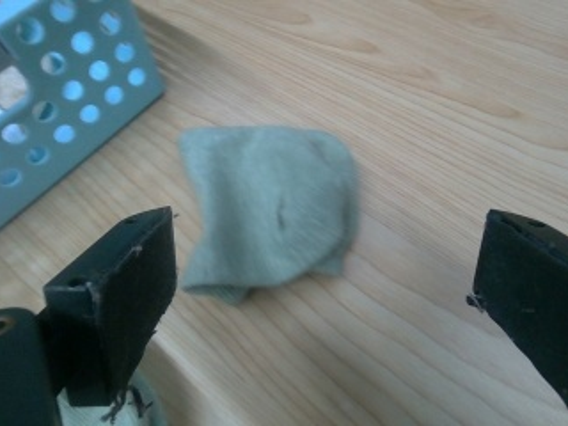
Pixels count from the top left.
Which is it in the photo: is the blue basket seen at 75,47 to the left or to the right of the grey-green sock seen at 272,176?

left

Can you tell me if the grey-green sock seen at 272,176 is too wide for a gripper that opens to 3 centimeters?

yes

